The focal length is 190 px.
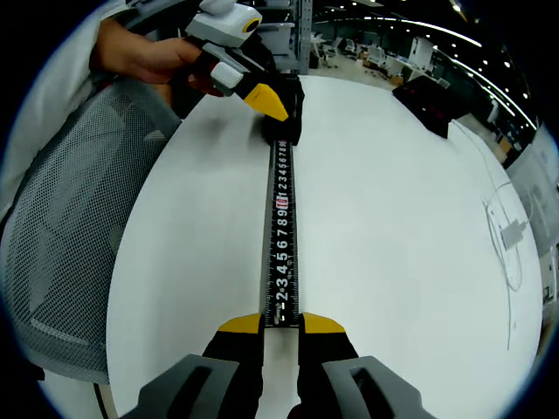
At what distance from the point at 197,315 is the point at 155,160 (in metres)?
0.280

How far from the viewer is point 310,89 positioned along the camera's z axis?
0.357m

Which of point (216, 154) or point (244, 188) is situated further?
point (216, 154)

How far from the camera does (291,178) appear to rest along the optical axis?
186 millimetres

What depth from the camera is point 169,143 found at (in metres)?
0.252

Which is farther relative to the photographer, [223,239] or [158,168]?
[158,168]

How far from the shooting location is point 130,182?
0.213m

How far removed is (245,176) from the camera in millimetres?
202

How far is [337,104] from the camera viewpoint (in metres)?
0.312

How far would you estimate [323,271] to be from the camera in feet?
0.474

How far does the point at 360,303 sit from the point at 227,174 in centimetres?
19.1

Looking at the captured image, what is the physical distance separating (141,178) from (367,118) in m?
0.416

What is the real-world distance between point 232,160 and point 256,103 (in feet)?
0.257

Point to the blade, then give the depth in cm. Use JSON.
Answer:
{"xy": [281, 227], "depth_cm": 15.6}

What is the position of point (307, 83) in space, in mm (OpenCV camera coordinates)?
(67, -364, 384)

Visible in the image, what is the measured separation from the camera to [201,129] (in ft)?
0.874

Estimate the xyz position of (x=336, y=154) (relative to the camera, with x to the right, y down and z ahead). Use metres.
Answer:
(0.072, -0.089, 0.224)
